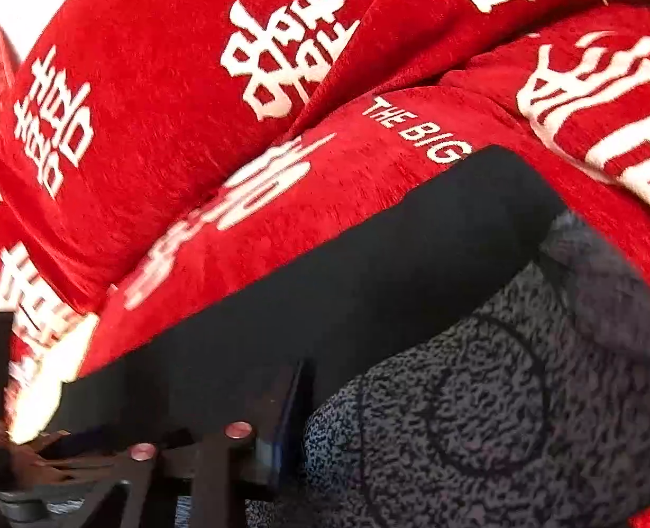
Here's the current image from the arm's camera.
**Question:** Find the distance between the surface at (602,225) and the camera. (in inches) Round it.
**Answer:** 5 in or so.

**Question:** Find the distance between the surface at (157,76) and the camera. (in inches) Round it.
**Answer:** 14 in or so.

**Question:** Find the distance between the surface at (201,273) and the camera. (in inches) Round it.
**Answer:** 11 in or so.

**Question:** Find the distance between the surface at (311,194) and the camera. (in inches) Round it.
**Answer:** 10 in or so.

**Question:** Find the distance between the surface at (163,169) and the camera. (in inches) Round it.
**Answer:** 17 in or so.

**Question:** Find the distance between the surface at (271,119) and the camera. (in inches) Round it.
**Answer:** 16 in or so.

